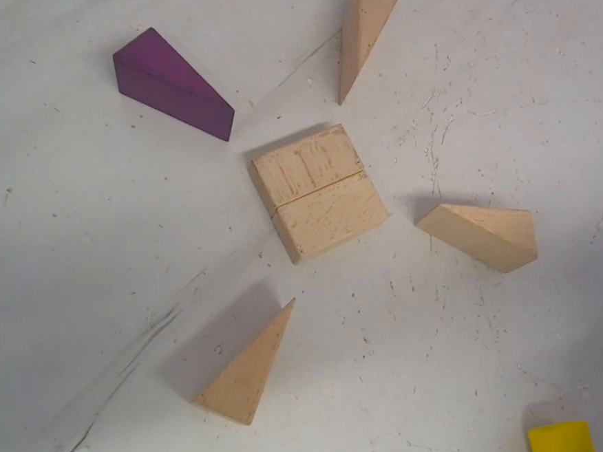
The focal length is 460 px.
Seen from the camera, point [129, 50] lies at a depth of 24 cm.
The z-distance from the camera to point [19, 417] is 19 cm.
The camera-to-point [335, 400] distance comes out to 23 cm.
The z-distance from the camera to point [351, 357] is 24 cm.
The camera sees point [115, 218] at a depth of 23 cm.
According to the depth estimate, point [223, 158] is 26 cm from the camera.
